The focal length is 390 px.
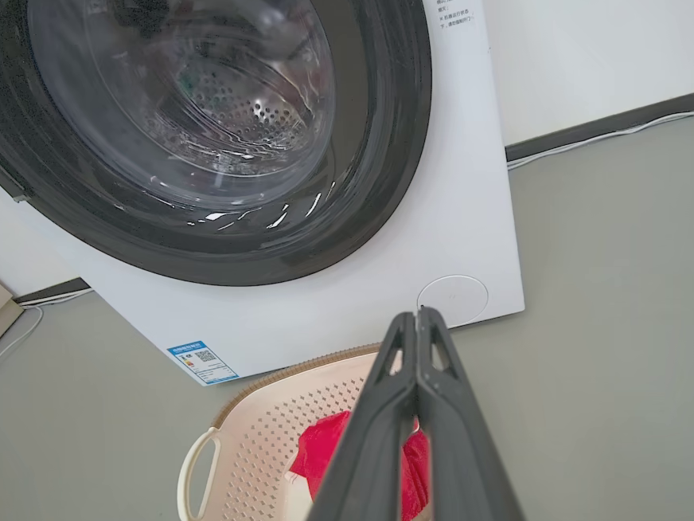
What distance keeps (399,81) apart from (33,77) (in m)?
0.374

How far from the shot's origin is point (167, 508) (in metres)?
0.646

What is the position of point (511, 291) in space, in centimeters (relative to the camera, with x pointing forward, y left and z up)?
(55.9, -24.6, -4.7)

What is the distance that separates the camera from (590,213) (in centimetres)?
69.8

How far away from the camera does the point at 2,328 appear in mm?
1391

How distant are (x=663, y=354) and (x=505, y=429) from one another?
0.235 m

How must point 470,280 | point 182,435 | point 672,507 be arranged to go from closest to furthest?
point 672,507
point 470,280
point 182,435

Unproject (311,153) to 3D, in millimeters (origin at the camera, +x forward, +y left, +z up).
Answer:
(474, 40, 126)

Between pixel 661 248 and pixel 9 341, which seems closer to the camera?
pixel 661 248

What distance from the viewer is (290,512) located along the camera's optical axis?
536mm

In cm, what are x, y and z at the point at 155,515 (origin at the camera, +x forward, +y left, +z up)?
(64.7, 29.2, -39.3)

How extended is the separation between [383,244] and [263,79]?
24.0 cm

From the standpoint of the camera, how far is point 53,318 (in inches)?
53.33

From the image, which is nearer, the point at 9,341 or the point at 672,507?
the point at 672,507

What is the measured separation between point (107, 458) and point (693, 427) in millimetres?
940

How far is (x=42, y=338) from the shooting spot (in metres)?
1.282

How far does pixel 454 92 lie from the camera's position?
386 millimetres

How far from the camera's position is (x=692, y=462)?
0.367 meters

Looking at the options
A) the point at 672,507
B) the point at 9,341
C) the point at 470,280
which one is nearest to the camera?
the point at 672,507

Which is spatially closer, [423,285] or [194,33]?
[194,33]

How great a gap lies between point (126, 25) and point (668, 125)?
1.008m

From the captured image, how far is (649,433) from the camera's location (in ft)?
1.335

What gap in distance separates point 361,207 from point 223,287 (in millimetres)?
260
